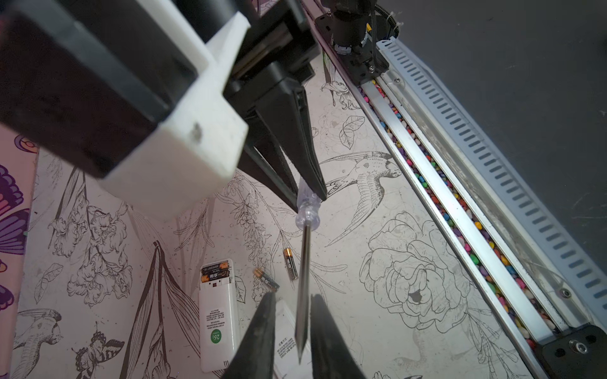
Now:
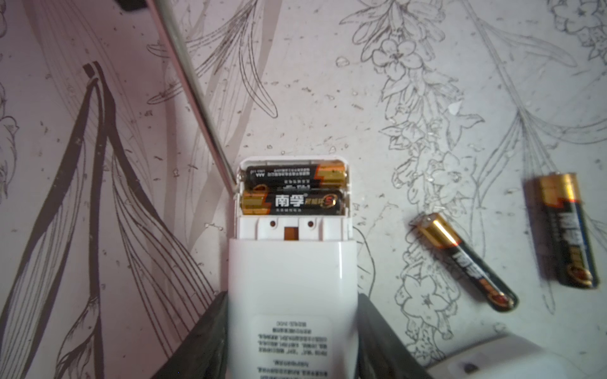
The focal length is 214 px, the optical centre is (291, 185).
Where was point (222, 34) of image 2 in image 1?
[196, 223]
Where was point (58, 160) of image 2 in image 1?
[146, 277]
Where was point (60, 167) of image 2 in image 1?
[147, 279]
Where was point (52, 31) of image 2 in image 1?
[142, 232]
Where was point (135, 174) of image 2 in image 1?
[172, 276]
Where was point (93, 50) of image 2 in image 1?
[156, 236]
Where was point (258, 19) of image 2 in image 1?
[206, 216]
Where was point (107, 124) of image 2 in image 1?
[162, 261]
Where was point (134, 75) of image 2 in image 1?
[170, 242]
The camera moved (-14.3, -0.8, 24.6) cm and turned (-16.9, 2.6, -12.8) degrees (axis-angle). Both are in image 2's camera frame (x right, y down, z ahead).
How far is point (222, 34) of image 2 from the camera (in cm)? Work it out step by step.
Same point in image 1: (196, 223)
Lens distortion: small, but non-square pixels can throw off triangulation
Estimated depth ≈ 11.7 cm
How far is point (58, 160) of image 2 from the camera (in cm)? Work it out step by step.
Same point in image 1: (146, 277)
Lens distortion: small
Corrected for the turn = (146, 277) rotated by (16.9, -2.6, 12.8) degrees = (131, 178)
Shift in x = 131 - 58 = 73 px
Pixels from centre = 131 - 291 = -160 px
Depth = (focal length × move right - pixels from centre × move ahead) / shift = (214 × (-14.3) - (-160) × 24.6) / 73 = (-3060.2 - (-3936)) / 73 = 875.8 / 73 = 12.0 cm
